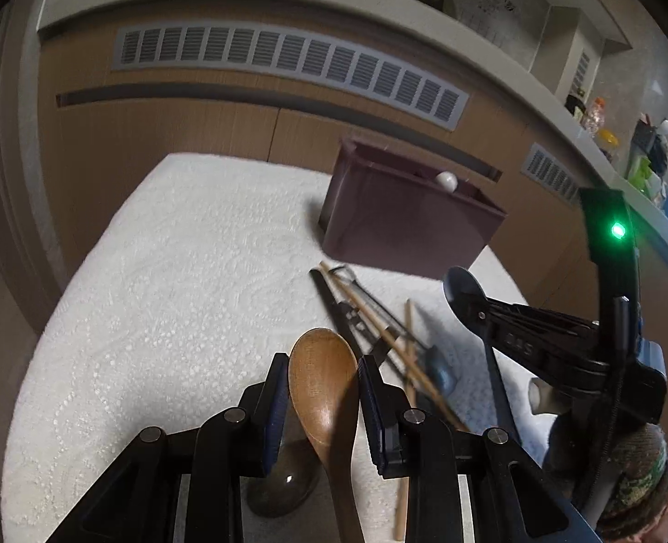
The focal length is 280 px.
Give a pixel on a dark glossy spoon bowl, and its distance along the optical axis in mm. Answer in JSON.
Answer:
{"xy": [283, 477], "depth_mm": 119}

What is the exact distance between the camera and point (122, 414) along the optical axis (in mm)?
112

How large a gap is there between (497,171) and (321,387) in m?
0.57

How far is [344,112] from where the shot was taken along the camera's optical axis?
39.7cm

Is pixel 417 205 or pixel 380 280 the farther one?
pixel 380 280

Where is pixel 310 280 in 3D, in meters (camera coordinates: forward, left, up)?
(0.247, 0.020, -0.008)

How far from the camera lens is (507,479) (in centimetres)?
4.4

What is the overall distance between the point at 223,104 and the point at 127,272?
305 millimetres

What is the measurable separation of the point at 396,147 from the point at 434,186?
0.815 ft

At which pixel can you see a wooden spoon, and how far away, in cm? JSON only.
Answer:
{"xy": [321, 389], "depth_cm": 10.4}

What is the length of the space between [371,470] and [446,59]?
0.53 meters

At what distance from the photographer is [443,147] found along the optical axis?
1.476 ft

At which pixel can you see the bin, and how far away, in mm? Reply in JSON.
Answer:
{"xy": [413, 219], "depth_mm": 253}

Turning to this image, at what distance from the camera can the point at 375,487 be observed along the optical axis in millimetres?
129

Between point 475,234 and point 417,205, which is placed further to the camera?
point 475,234

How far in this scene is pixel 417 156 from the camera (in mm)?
452

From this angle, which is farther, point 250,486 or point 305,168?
point 305,168

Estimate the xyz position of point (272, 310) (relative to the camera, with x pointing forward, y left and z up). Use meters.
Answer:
(0.209, 0.046, -0.029)

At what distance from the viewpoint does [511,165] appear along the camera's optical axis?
46.9cm

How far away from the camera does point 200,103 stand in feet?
1.12
